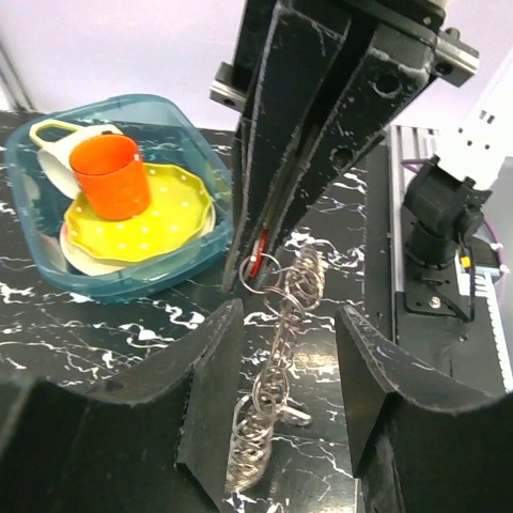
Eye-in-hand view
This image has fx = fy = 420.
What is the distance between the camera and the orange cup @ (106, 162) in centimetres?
56.4
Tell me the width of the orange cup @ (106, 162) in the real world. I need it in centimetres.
8.4
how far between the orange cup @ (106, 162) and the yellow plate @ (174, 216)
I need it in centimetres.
11.5
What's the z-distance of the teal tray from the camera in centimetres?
69.7
